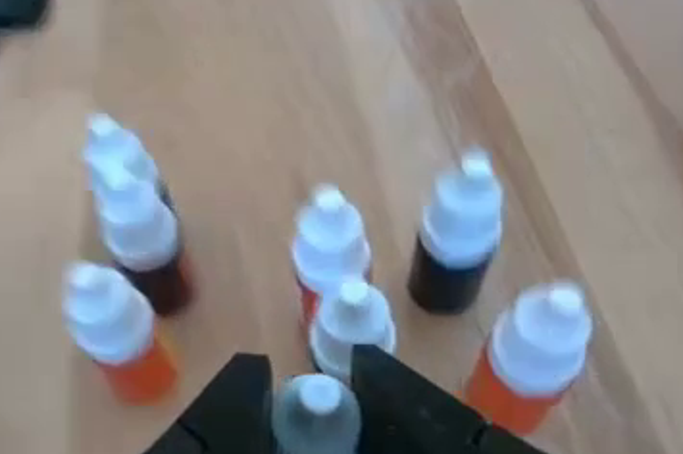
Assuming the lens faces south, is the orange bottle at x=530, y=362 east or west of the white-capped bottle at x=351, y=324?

west

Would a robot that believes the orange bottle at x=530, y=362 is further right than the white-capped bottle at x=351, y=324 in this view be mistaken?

no

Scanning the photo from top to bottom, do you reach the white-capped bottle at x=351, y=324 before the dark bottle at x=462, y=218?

no

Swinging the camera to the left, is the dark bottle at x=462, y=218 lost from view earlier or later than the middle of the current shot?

earlier

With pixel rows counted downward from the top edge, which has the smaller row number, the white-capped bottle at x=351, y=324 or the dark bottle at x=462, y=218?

the dark bottle

